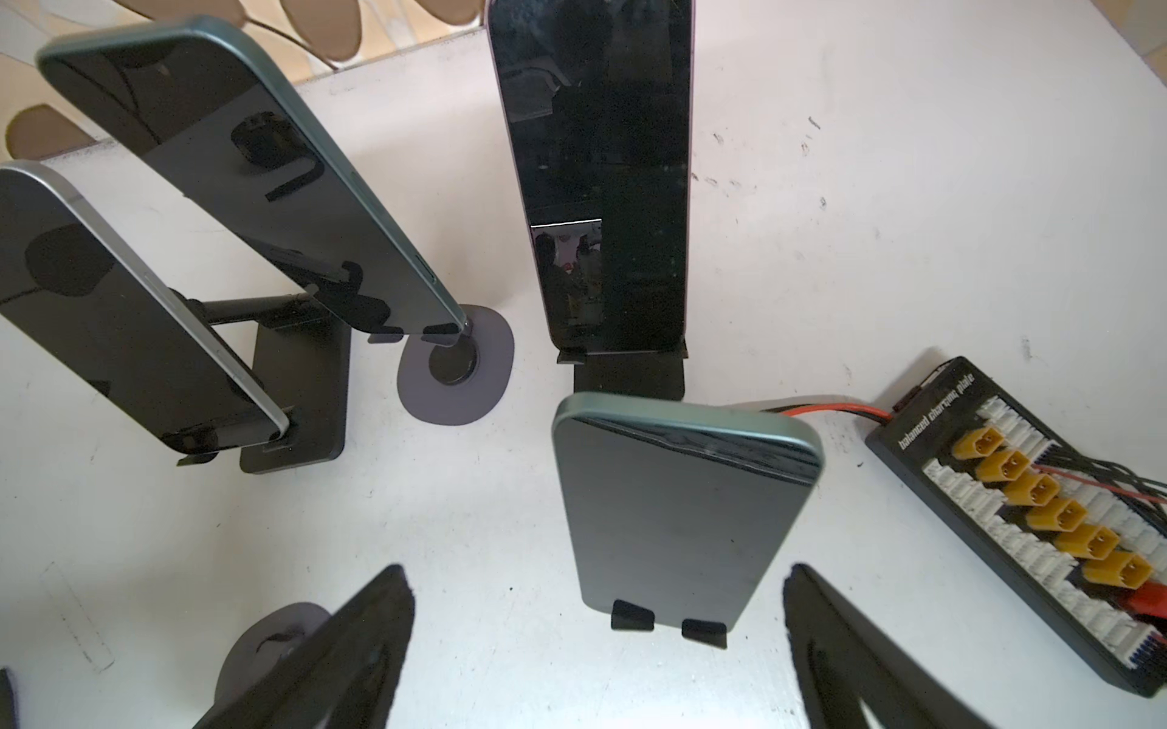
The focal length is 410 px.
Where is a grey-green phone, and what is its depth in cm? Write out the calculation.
Location: (678, 505)
Edges: (564, 501), (789, 528)
Apparent span = √((789 - 564)² + (528 - 501)²) = 227 px
Real span ≈ 6.8 cm
Distance = focal length × real span / apparent span = 410 × 6.8 / 227 = 12.3 cm
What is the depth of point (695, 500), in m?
0.120
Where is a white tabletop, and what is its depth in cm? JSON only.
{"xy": [885, 220], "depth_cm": 27.6}
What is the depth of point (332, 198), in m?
0.148
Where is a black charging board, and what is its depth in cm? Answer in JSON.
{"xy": [1041, 524], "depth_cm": 19.9}
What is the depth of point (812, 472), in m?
0.102
